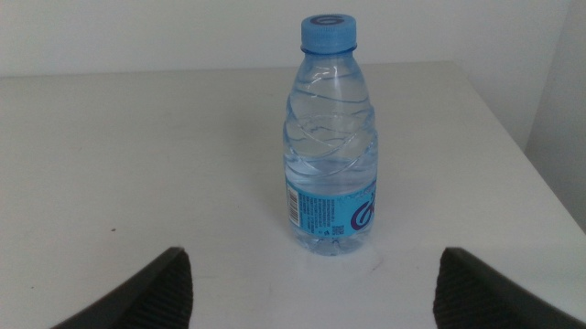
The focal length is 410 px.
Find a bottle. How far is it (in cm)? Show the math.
Location: (330, 140)
Opposite edges: (283, 136), (376, 133)
Size in pixels = √((376 − 283)² + (136 − 133)²) = 93 px
Actual size ≈ 6.1 cm
Distance = focal length × actual size ÷ size in pixels = 410 × 6.1 ÷ 93 = 26.9 cm
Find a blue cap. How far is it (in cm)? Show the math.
Location: (328, 30)
Opposite edges: (301, 33), (355, 33)
Size in pixels = 355 − 301 = 54 px
Actual size ≈ 3.0 cm
Distance = focal length × actual size ÷ size in pixels = 410 × 3.0 ÷ 54 = 22.8 cm
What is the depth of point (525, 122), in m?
0.66
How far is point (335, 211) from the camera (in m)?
0.28
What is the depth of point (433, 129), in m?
0.45
